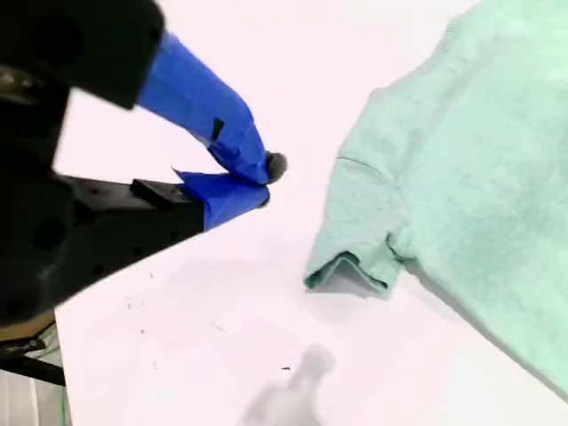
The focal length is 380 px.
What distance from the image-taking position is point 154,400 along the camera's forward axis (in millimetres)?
228

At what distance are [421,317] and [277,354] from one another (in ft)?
0.254

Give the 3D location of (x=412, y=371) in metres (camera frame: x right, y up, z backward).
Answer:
(0.046, -0.077, -0.164)

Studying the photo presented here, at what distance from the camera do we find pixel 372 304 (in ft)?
0.610

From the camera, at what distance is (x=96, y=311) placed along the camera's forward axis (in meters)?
0.295

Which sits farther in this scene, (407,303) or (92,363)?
(92,363)

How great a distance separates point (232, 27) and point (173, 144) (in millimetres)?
161

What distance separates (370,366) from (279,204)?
12.0 cm

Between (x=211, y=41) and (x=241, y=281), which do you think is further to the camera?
(x=211, y=41)

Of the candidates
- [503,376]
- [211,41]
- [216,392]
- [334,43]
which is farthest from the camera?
[211,41]

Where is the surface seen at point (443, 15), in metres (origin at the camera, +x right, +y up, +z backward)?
(0.090, 0.135, -0.252)

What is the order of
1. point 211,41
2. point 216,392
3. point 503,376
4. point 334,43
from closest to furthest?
point 503,376
point 216,392
point 334,43
point 211,41

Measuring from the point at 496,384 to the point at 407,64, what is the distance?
0.661 feet

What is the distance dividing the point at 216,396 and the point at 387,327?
0.339ft

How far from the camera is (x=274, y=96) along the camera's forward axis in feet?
1.018

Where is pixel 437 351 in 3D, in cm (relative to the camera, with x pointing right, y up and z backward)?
(5.6, -6.7, -16.3)

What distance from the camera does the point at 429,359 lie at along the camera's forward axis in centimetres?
16.3

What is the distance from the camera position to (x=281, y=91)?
307mm

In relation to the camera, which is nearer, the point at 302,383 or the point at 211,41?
the point at 302,383

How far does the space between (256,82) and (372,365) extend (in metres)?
0.265

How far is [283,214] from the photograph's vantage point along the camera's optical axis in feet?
0.800

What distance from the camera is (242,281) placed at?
23.4 centimetres

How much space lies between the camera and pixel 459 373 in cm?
15.5
